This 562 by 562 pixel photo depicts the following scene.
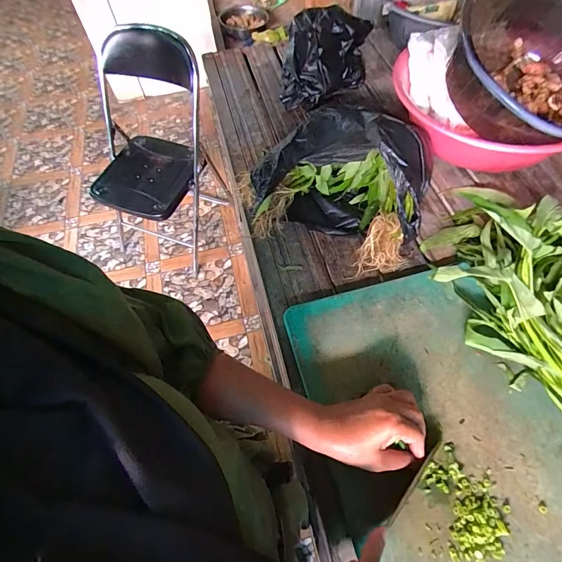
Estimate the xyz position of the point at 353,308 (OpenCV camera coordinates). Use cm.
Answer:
(10.4, 3.9, 51.8)

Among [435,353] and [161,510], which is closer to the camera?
[161,510]

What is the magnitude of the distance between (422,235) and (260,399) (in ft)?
1.235

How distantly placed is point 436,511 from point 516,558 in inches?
3.20

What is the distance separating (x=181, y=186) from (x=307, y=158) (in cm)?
91.8

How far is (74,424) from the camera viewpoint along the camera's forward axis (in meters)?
0.185

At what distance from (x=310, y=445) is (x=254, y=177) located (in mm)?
399

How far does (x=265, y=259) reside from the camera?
59.1cm

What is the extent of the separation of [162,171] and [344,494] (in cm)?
141.5

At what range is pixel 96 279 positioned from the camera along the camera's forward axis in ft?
0.823

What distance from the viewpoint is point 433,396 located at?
45.1 cm

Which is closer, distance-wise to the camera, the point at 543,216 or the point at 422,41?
the point at 543,216

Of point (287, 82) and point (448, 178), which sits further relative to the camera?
point (287, 82)

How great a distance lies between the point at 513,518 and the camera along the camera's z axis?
1.258 ft

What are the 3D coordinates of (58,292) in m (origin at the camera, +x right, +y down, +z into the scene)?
(-0.139, 0.007, 0.225)

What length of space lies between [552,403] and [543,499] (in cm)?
11.1

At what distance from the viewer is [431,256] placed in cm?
58.1

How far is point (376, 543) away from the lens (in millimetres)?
332

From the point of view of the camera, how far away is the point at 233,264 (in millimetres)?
1687

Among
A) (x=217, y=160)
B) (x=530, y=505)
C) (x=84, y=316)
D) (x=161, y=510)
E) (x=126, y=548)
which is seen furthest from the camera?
(x=217, y=160)

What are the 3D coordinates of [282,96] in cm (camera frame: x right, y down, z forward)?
(0.4, -39.0, 76.4)

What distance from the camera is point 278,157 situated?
1.892 feet

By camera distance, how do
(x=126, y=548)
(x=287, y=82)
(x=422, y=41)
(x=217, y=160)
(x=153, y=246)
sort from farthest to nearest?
(x=217, y=160), (x=153, y=246), (x=287, y=82), (x=422, y=41), (x=126, y=548)
